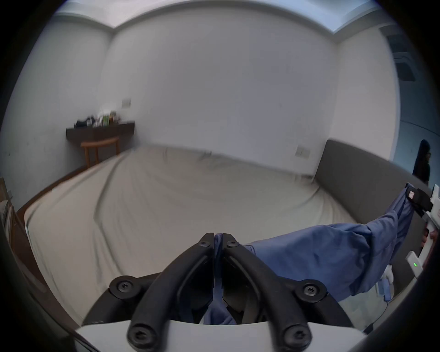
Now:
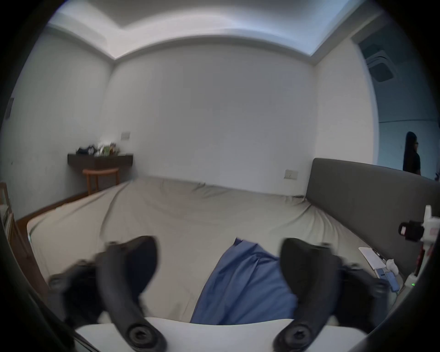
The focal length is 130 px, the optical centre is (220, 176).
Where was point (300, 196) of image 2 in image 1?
[309, 175]
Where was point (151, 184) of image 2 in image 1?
[153, 153]
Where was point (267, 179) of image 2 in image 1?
[278, 153]
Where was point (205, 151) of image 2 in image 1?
[213, 118]
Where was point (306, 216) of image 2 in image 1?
[315, 199]
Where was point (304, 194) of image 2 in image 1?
[313, 174]
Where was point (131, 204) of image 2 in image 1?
[131, 177]
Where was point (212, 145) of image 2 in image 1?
[221, 112]
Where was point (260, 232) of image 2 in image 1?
[270, 214]
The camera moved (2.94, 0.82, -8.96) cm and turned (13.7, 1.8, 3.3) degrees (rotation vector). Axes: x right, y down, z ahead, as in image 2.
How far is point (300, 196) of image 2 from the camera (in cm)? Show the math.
Match in image 1: (309, 175)
Lens distortion: too large to triangulate
Estimated depth ≈ 140.8 cm
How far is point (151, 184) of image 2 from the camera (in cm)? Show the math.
Match in image 1: (153, 153)
Lens distortion: too large to triangulate
Estimated depth ≈ 120.9 cm
